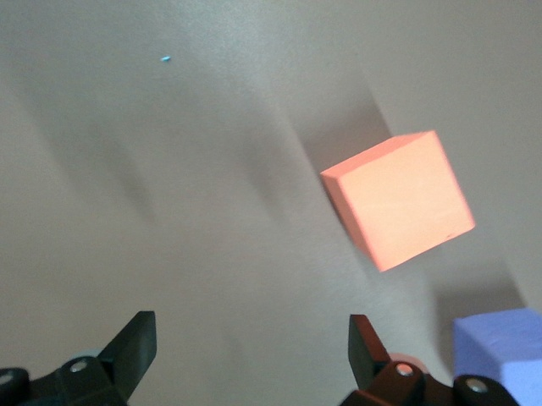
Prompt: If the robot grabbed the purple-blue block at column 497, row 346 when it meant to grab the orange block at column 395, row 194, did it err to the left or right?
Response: right

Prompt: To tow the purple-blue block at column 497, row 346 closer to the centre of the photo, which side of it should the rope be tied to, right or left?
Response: left

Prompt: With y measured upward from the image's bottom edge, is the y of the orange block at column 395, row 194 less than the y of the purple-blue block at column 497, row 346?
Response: no

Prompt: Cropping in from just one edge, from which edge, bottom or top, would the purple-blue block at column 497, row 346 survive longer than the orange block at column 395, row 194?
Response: top

